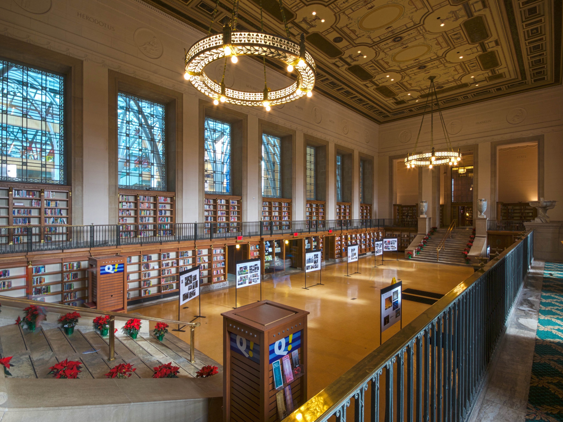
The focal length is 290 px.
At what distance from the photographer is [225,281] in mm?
12222

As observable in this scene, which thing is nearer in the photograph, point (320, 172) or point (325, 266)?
point (325, 266)

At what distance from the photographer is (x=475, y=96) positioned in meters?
18.8

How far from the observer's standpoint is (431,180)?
2133 centimetres

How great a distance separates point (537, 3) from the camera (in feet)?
34.8

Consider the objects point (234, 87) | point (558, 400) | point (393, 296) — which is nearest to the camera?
point (558, 400)

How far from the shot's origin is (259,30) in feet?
42.6

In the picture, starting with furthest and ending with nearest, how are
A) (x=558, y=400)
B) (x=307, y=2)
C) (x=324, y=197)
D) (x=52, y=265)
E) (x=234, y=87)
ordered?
(x=324, y=197) → (x=234, y=87) → (x=307, y=2) → (x=52, y=265) → (x=558, y=400)

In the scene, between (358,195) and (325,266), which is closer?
(325,266)

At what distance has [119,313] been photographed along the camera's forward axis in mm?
4994

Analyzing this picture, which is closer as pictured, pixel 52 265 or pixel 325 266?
pixel 52 265

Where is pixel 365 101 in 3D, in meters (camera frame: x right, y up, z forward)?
(5.81, 7.58, 20.04)

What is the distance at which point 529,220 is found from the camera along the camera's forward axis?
18.7 m

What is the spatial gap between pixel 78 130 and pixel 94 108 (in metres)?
0.91

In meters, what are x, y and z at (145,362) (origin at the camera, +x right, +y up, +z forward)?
(-2.47, -2.77, 5.37)

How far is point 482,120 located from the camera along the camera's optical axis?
1927cm

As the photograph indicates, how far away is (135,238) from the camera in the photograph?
33.3 feet

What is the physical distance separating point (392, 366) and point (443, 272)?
1494 cm

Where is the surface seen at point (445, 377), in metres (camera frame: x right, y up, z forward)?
(0.98, -1.00, 1.73)

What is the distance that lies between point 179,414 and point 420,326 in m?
3.91

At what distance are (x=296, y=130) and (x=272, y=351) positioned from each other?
1558 centimetres

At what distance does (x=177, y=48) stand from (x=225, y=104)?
9.12 feet

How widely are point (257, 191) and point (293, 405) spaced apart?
39.9 feet
